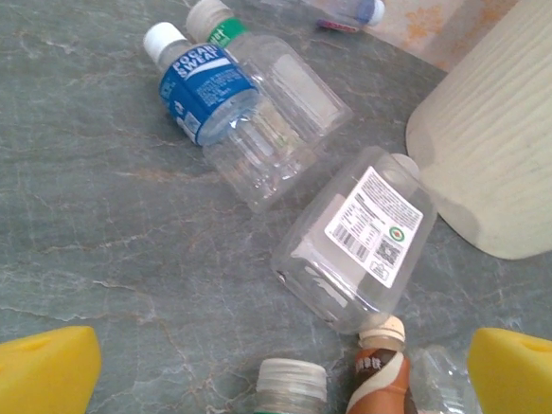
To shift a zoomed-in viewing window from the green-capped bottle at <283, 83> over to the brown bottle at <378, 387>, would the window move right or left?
Right.
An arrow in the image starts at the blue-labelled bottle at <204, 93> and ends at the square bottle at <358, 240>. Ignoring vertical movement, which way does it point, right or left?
Right.
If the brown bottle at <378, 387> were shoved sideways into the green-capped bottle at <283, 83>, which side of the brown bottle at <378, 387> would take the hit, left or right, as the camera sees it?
Left.
